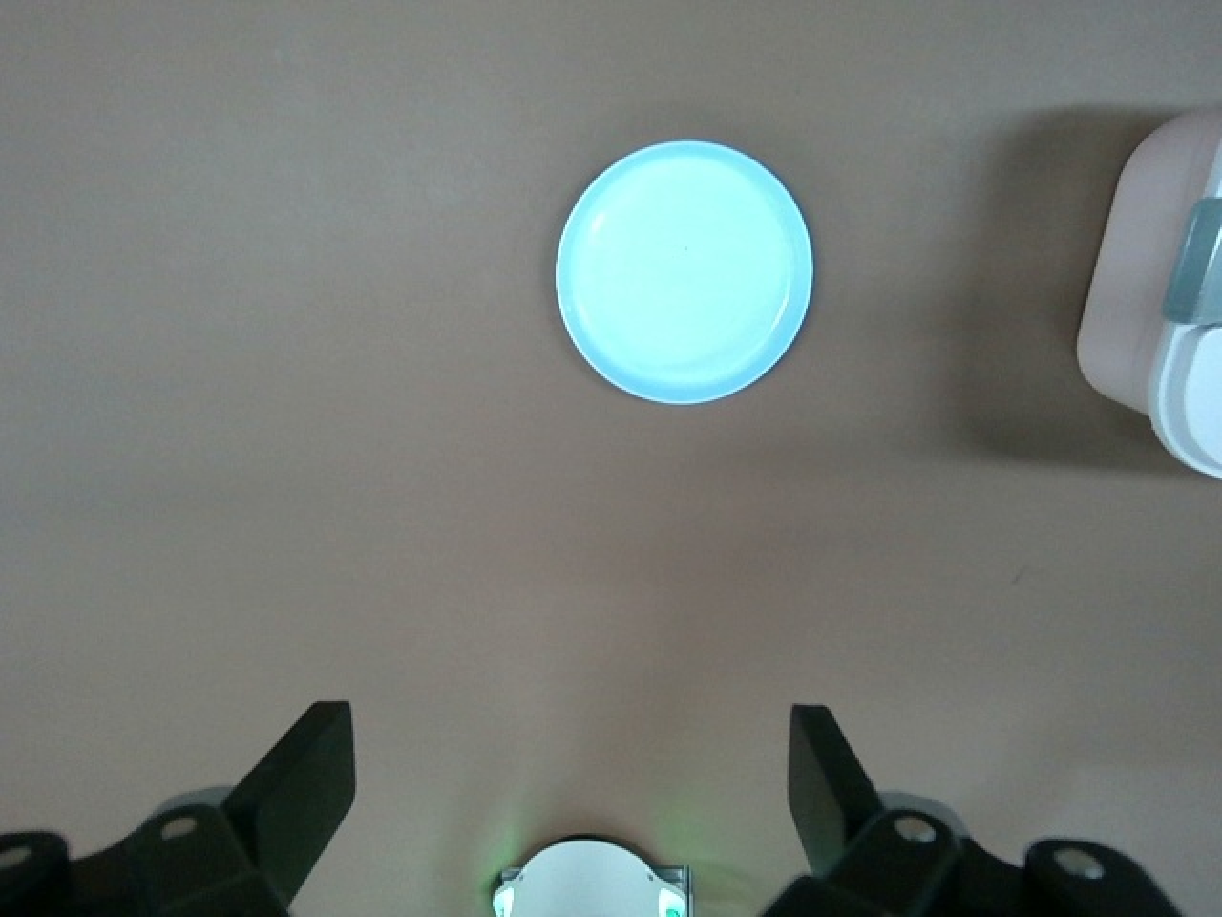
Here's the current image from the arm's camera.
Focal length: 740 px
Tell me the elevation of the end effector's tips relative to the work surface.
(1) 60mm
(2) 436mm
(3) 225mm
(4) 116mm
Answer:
(2) 436mm
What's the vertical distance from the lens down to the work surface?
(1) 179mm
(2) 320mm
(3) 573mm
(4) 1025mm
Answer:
(3) 573mm
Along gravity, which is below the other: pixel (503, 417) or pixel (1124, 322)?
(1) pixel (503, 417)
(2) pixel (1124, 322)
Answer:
(1) pixel (503, 417)
